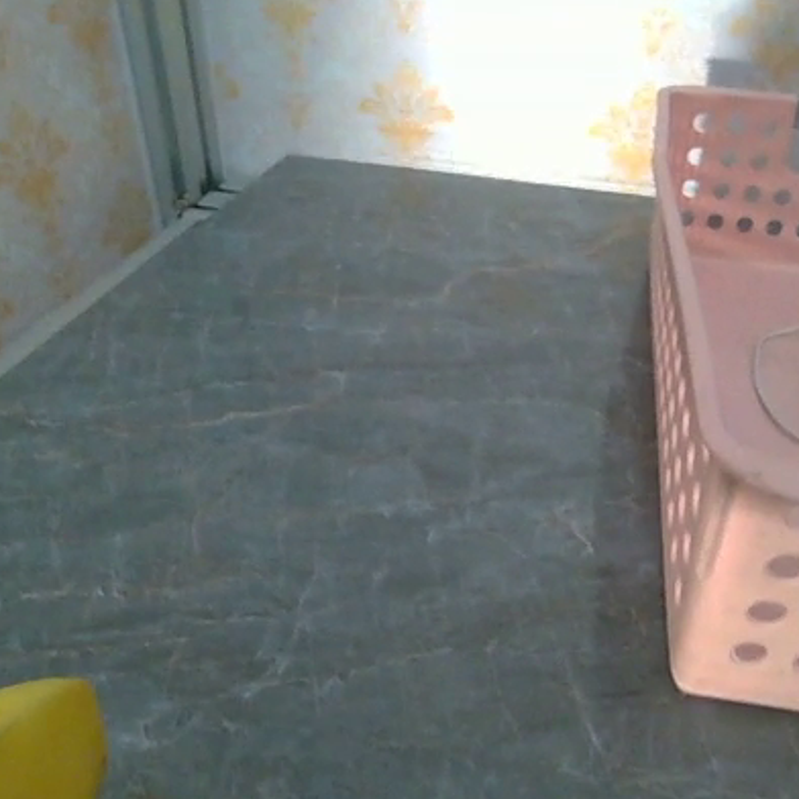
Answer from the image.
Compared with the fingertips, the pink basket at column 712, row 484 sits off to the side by 4.6 cm right.
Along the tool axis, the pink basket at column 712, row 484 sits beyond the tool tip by 7.4 cm.
